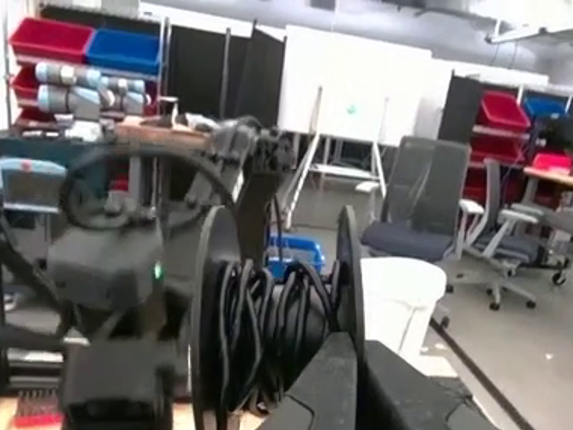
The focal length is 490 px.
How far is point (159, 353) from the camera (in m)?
0.284
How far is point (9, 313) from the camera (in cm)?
240.3
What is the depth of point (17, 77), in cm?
335.1
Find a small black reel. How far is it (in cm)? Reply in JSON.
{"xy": [267, 317], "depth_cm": 12.7}
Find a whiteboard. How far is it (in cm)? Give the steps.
Location: (364, 70)
Edge pixels: (342, 138), (359, 39)
Apparent span = √((359 − 342)² + (138 − 39)²) = 100 px
Real span ≈ 92.6 cm
Distance from the camera = focal length × real span / apparent span = 490 × 92.6 / 100 = 453.7 cm
